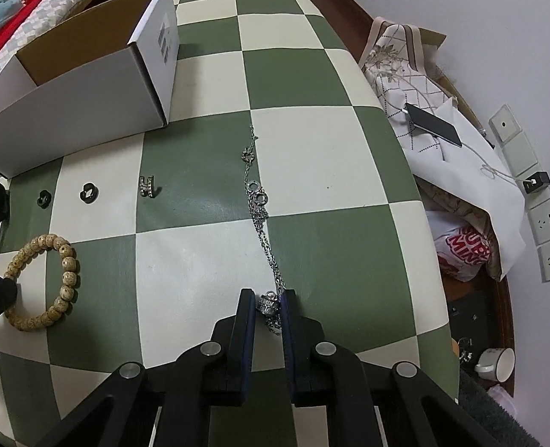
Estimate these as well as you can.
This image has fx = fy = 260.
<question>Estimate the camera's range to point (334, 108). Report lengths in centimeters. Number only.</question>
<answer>17.3</answer>
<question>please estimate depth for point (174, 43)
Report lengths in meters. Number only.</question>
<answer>0.175</answer>
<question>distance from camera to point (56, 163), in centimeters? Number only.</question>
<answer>15.0</answer>
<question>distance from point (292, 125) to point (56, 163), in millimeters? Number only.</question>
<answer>184</answer>
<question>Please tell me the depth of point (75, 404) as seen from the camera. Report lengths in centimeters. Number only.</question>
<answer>9.5</answer>
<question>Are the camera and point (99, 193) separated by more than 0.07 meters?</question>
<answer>yes</answer>
